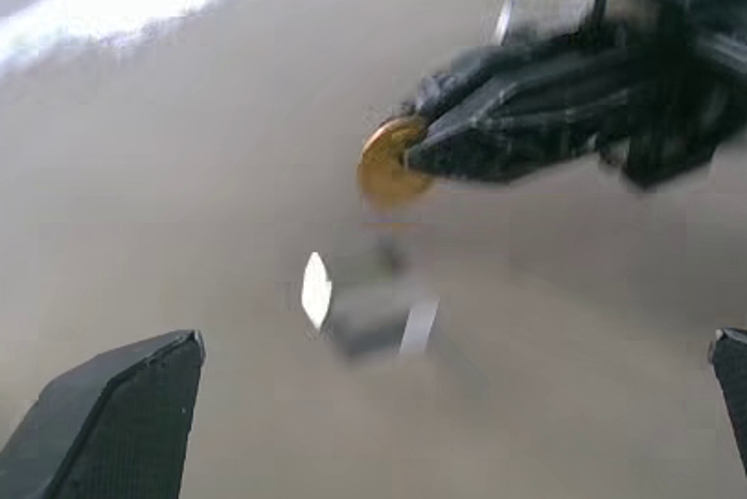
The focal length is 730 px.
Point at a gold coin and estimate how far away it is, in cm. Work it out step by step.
Position in the image: (389, 183)
Edge pixels: (389, 121), (398, 206)
Size in pixels = √((398 − 389)² + (206 − 121)²) = 85 px
True size ≈ 2.2 cm
Distance = focal length × true size ÷ size in pixels = 730 × 2.2 ÷ 85 = 18.9 cm
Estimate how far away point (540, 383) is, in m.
0.218
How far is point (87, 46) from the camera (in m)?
0.282
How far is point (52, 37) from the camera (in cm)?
28.1
